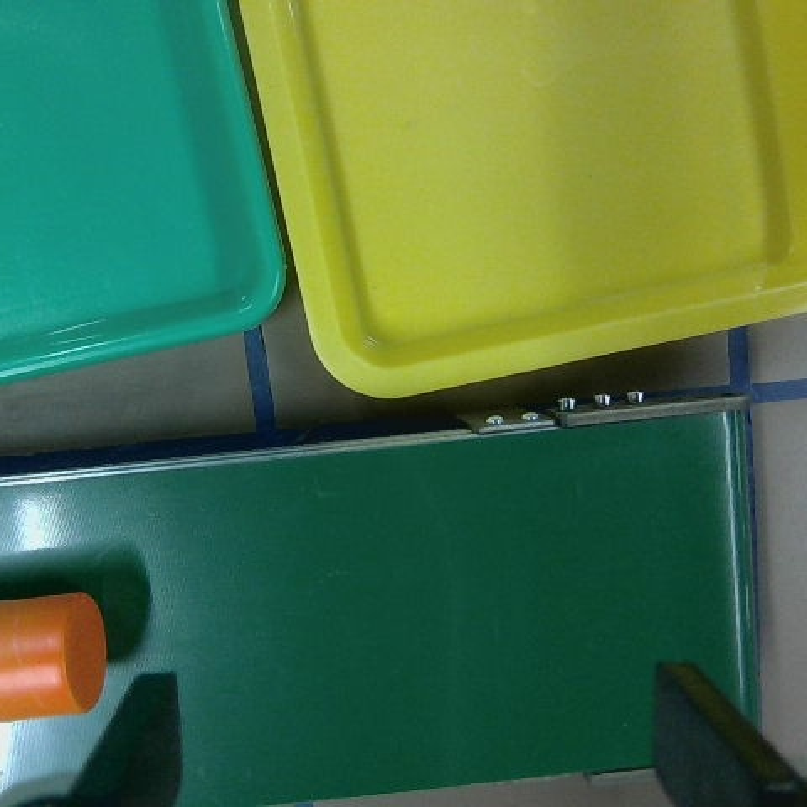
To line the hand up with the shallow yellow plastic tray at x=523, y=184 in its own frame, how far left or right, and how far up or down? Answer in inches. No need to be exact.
3 to the right and 5 up

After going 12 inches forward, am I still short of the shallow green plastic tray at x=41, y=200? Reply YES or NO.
NO

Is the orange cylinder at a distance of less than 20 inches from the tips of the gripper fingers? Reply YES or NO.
YES

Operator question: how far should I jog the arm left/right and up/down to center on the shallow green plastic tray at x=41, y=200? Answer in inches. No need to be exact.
6 to the left and 5 up

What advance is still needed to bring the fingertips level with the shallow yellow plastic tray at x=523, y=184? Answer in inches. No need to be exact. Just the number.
9

